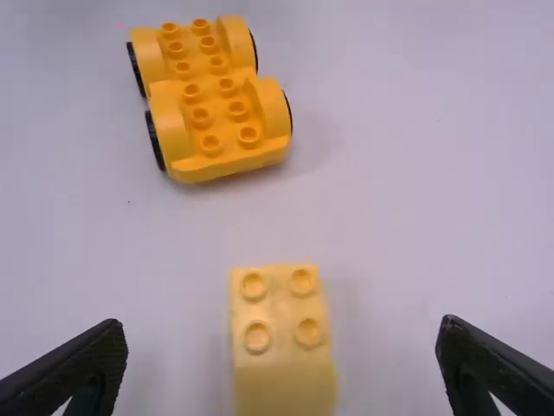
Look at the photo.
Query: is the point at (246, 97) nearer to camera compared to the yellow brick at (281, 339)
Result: No
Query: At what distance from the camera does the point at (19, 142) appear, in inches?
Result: 6.3 inches or so.
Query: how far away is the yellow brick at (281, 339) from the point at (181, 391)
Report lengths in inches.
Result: Roughly 1.7 inches.
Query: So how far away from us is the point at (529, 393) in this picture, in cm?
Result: I'd estimate 6.1 centimetres.
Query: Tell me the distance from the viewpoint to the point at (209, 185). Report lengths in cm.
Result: Approximately 15.8 centimetres.
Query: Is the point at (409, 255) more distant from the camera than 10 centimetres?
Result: Yes
